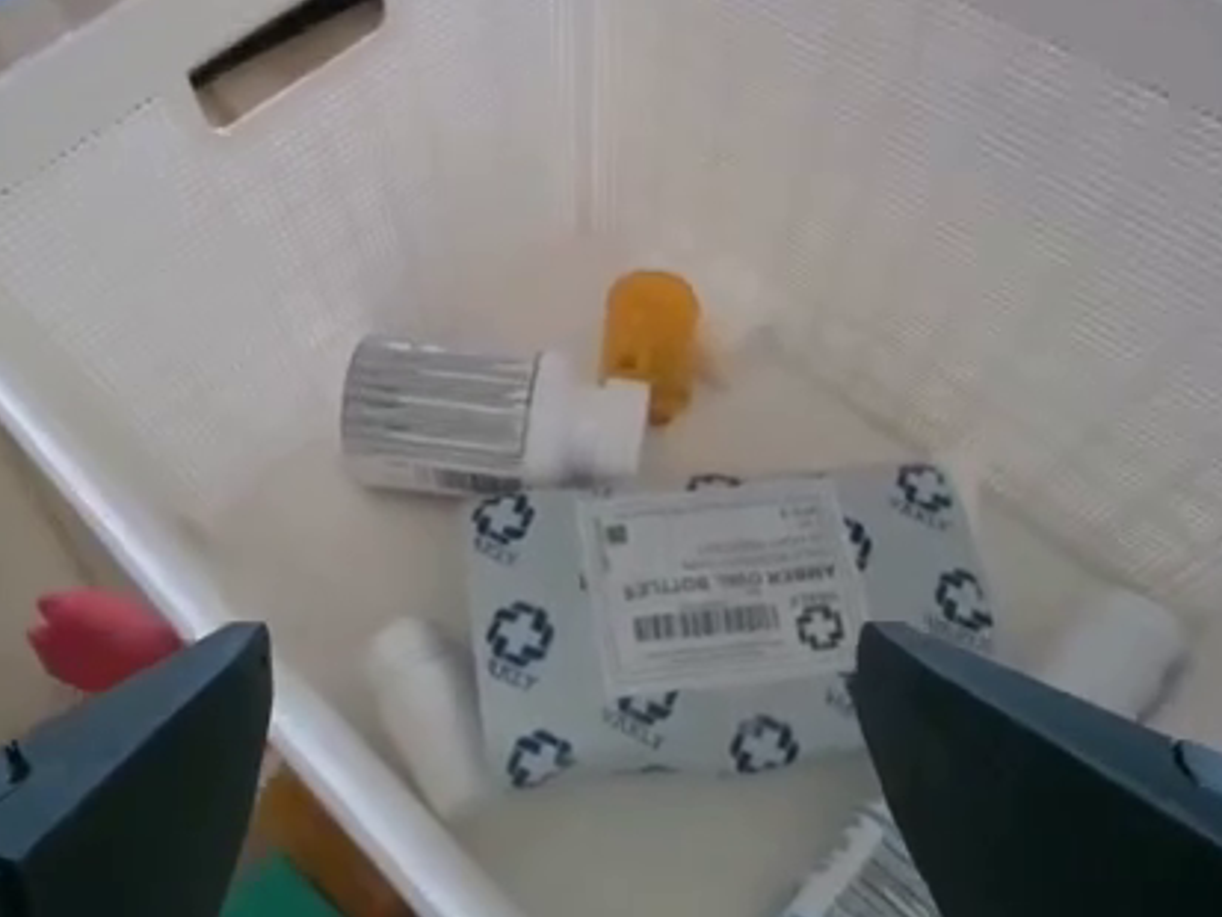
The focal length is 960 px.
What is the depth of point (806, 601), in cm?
34.7
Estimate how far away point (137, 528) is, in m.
0.198
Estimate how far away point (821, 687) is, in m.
0.337
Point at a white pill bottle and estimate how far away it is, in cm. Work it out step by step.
Pixel: (466, 424)
Edge pixels: (344, 410), (639, 435)
Size in the image = √((639 − 344)² + (435 − 410)²) = 296 px
Actual size ≈ 11.4 cm
Distance = focal length × actual size / size in the image = 960 × 11.4 / 296 = 37.0 cm
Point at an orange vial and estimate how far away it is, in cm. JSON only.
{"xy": [652, 335], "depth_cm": 39.3}
